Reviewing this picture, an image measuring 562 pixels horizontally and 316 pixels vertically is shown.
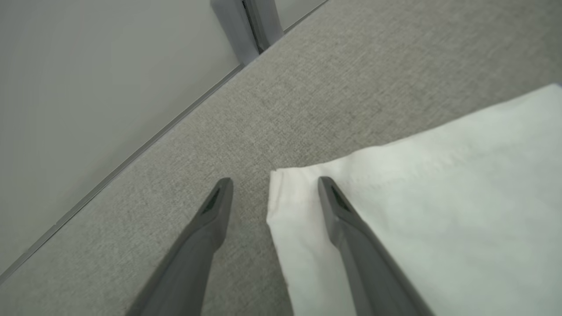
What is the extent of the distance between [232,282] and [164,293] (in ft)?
0.155

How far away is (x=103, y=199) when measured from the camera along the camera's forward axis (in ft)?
0.420

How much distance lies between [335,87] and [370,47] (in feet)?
0.104

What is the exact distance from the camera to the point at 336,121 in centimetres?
11.2

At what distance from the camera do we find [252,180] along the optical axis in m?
0.112

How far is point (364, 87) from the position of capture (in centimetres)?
11.4

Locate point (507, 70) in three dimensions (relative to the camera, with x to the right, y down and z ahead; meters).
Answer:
(0.112, -0.049, 0.099)

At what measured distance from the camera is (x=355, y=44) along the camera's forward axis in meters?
0.123

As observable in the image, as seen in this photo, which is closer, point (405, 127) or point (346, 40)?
point (405, 127)

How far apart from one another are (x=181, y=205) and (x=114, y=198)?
0.049m

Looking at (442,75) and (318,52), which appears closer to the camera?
(442,75)

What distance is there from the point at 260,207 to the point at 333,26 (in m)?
0.120

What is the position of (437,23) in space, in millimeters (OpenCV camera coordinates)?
(87, -81, 115)

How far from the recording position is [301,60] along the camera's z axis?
13.0cm

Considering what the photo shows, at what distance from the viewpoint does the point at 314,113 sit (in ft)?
0.382

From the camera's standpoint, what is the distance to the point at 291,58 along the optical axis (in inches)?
5.22

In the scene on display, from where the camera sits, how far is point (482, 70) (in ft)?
0.333

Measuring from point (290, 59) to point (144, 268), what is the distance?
143 mm

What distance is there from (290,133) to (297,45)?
62 millimetres

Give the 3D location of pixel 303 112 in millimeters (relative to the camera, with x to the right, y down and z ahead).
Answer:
(12, -31, 118)
